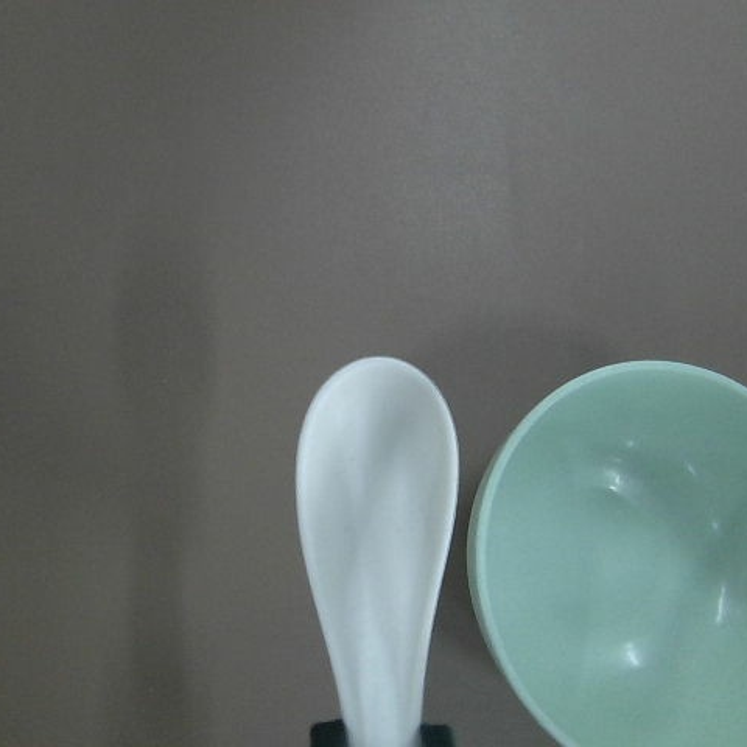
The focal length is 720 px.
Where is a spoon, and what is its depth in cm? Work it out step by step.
Pixel: (378, 462)
Edges: (304, 552), (447, 552)
Size in the image = 447 - 304 = 143 px
True size ≈ 3.4 cm
Distance = focal length * true size / size in the image = 720 * 3.4 / 143 = 17.1 cm
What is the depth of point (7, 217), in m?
0.28
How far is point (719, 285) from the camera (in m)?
0.32
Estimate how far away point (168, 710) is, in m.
0.25
